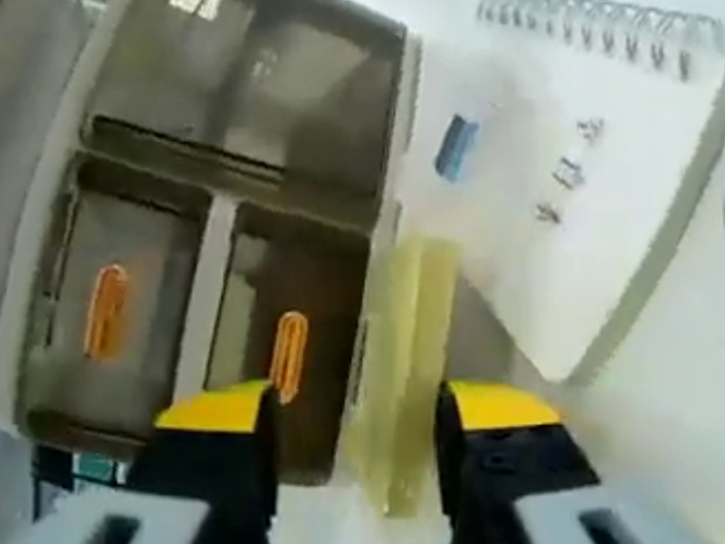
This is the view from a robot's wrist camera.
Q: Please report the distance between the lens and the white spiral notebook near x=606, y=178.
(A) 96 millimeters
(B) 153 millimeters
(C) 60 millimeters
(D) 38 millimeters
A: A
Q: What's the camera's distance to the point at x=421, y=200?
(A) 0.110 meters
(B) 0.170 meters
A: B
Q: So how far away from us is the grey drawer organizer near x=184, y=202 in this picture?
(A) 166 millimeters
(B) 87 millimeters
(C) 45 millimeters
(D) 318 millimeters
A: A
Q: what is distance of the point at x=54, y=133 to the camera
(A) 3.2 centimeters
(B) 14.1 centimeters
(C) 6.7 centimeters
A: B
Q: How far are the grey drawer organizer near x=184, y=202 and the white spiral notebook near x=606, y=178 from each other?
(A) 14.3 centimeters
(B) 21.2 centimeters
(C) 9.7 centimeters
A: A
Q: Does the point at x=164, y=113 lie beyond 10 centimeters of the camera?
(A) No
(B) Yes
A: B
